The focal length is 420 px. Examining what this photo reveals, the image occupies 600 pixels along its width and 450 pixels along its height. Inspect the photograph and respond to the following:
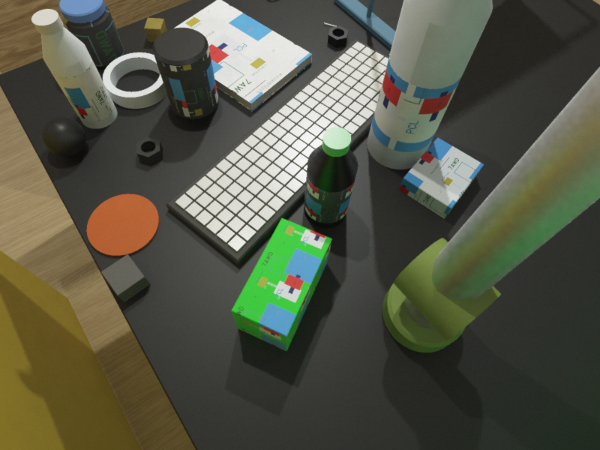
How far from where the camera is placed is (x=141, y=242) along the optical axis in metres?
0.542

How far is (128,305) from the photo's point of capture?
507 mm

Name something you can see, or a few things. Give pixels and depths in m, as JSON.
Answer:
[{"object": "bottle", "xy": [74, 71], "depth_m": 0.543}, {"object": "book", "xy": [247, 54], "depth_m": 0.692}, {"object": "box", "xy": [440, 177], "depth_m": 0.574}]

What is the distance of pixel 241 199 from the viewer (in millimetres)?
562

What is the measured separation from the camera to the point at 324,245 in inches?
18.63

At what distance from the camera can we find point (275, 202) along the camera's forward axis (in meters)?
0.561

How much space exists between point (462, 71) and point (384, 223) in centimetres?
20.7

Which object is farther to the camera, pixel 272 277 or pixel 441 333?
pixel 272 277

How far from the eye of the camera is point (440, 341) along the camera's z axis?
0.463 m

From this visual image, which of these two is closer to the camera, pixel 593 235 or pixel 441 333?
pixel 441 333

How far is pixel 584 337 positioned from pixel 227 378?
0.424m

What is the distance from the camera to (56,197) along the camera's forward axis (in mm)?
1438

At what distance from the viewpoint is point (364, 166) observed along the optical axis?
0.615 meters

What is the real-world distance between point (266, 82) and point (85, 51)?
0.253 metres

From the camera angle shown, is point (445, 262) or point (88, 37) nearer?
point (445, 262)

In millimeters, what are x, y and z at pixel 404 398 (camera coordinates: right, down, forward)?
(116, 192, 467)

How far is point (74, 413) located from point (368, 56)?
867 millimetres

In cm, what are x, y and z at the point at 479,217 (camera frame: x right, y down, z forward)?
(14.2, -0.6, 33.4)
